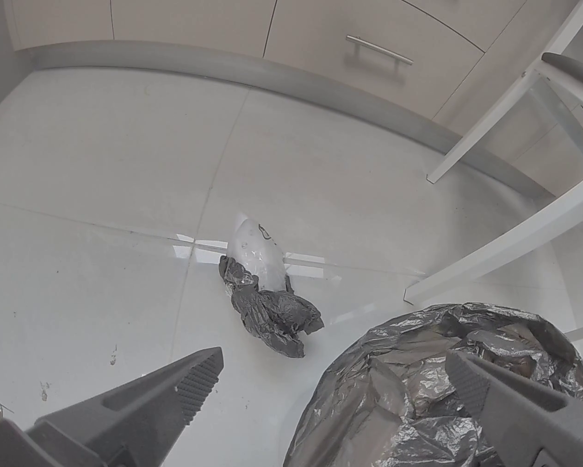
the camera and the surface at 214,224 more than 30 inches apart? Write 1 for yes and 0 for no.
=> 0
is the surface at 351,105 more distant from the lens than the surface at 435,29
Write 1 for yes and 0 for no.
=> 1
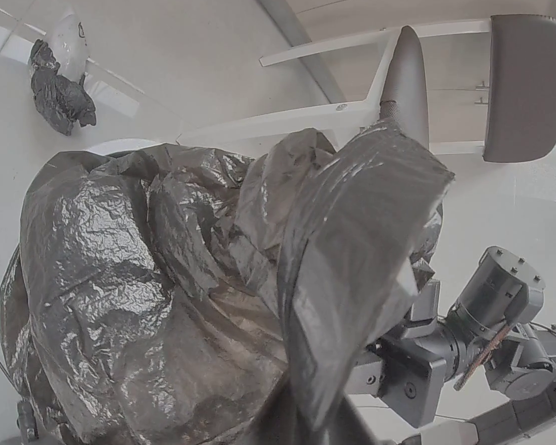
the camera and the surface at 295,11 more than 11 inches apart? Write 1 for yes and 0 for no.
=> 1
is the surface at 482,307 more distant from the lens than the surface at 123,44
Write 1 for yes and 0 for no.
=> 0
